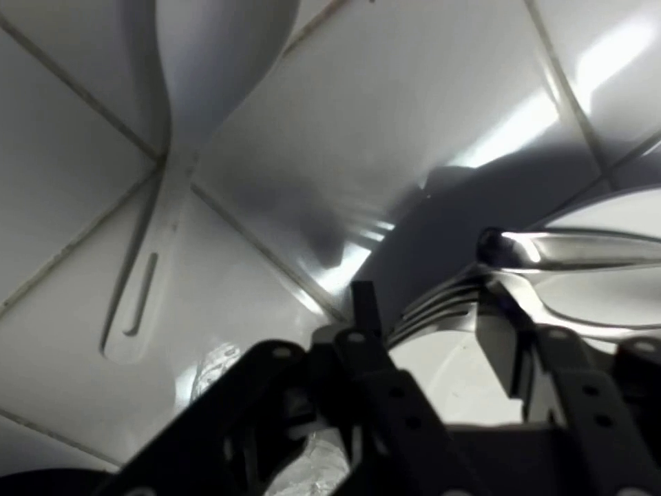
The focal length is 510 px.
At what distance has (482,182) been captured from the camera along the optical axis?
177 mm

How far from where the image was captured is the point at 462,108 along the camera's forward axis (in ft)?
0.525

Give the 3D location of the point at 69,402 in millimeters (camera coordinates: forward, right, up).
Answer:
(187, -96, -57)

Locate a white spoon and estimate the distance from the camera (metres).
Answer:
[189, 124], 0.137 metres

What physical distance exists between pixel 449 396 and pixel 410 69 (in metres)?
0.132

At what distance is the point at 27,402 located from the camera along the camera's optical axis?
0.600 ft

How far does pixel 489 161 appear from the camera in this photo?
6.79 inches

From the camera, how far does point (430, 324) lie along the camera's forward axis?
18.0cm

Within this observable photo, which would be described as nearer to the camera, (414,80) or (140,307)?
(414,80)

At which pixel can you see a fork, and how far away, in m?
[449,311], 0.179 m

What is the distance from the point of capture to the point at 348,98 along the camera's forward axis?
15.0cm

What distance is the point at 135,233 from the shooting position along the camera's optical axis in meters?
0.157

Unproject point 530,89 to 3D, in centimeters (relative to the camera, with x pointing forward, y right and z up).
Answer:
(16.2, 6.4, 5.1)

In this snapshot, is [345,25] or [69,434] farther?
[69,434]

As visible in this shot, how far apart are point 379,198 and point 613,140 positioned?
0.289 ft

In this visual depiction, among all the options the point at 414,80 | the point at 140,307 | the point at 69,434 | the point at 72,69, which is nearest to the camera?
the point at 72,69

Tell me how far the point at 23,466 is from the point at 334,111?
181 mm

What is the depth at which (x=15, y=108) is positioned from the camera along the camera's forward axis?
0.432 ft

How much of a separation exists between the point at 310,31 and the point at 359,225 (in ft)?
0.214
